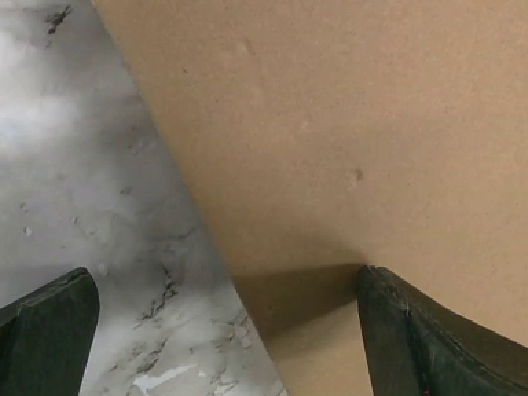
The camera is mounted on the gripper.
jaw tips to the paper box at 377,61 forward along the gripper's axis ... 0.026 m
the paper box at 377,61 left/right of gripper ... Right
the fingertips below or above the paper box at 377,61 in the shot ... Below
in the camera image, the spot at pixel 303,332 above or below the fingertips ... Below
